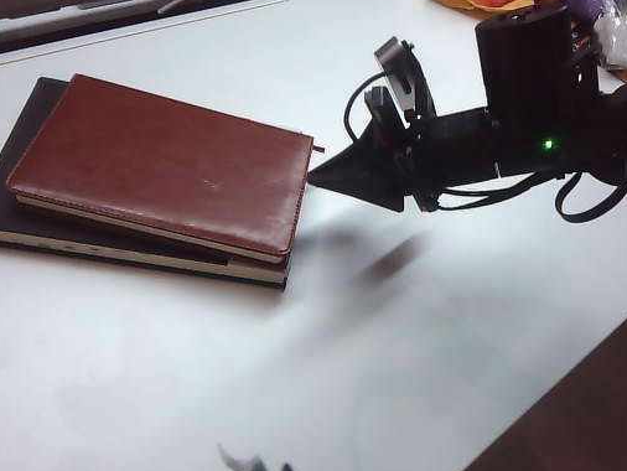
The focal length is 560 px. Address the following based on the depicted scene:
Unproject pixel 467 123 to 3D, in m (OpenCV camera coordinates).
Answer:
(0.115, -0.083, 0.422)

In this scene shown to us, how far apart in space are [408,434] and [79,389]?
242 millimetres

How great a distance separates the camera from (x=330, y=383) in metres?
0.436

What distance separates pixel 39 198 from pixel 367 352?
11.07 inches

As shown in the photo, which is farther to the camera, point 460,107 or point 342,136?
point 460,107

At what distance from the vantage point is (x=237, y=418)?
0.405 metres

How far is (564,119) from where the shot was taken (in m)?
0.388

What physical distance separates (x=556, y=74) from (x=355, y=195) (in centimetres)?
17.7

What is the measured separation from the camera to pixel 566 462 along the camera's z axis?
4.146ft

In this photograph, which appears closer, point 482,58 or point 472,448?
point 482,58

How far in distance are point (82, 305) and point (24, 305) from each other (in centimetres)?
4.0

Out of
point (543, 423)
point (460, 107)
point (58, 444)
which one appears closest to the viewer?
point (58, 444)

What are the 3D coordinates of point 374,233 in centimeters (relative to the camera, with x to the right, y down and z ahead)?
(5.9, -0.2, 53.9)

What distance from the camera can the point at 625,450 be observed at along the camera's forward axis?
1.316 m

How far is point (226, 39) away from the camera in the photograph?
668 millimetres

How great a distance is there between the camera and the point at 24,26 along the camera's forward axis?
0.605 metres

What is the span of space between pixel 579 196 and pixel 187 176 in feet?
1.441

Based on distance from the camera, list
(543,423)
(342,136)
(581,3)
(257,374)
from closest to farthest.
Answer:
(257,374)
(342,136)
(581,3)
(543,423)

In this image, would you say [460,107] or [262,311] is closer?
[262,311]

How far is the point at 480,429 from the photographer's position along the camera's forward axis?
0.440 meters

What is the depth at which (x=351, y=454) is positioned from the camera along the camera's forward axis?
40.7cm

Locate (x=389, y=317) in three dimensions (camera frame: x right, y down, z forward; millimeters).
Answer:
(66, 72, 485)

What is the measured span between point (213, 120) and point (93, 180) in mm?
124
